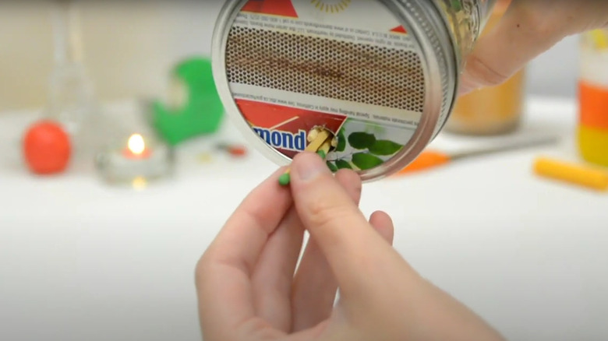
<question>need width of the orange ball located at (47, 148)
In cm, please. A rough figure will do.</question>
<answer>4</answer>
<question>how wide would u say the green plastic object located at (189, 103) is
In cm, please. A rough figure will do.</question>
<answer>7</answer>
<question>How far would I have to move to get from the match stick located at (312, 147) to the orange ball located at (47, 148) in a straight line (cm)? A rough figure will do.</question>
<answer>32</answer>
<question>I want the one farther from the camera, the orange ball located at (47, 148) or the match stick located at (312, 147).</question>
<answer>orange ball</answer>
